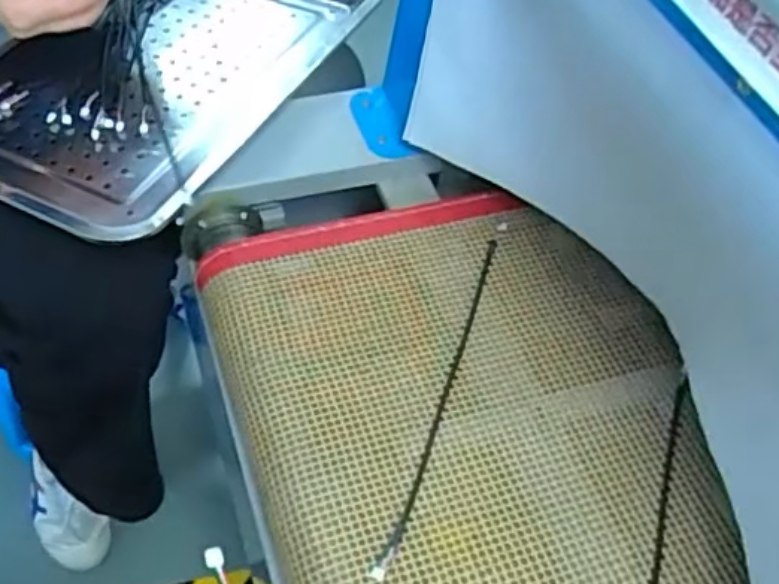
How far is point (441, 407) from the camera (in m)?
0.542
